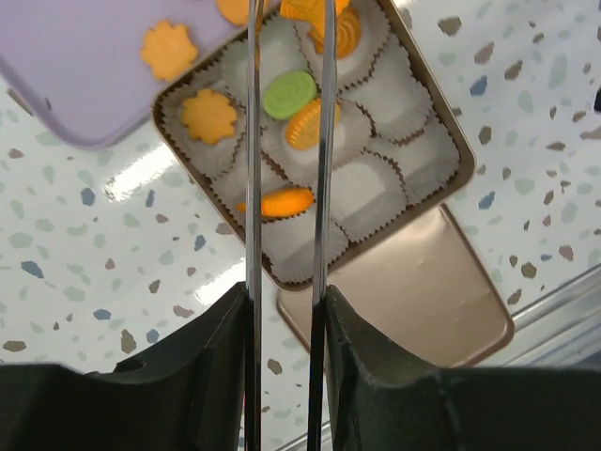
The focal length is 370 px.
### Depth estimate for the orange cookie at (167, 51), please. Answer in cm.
27.9 centimeters

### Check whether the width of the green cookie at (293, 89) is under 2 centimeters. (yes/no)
no

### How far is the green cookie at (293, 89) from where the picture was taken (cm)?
28.1 centimeters

